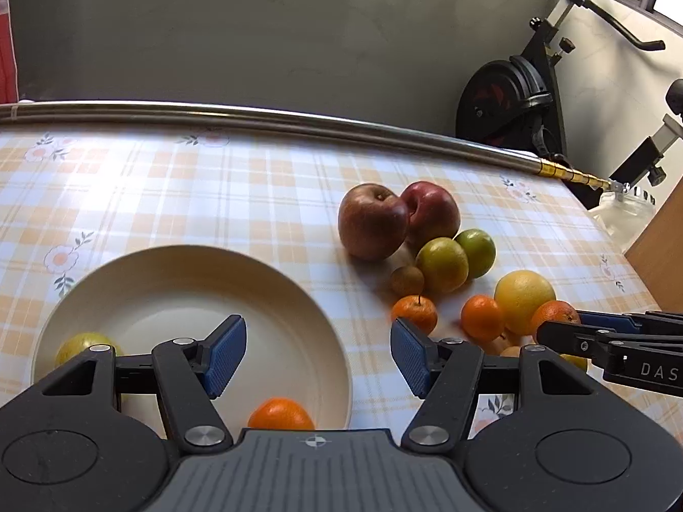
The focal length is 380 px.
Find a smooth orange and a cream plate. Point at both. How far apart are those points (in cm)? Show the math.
Smooth orange: pixel (415, 308), depth ≈ 27.2 cm
Cream plate: pixel (144, 299), depth ≈ 24.8 cm
Offset in the image plane ≈ 19.5 cm
Depth offset = 27.2 - 24.8 = 2.4 cm
Total distance = √(offset in the image plane² + depth offset²) = √(19.5² + 2.4²) = 19.6 cm
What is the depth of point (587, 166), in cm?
110.0
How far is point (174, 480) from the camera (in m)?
0.047
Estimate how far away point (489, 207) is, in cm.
45.1
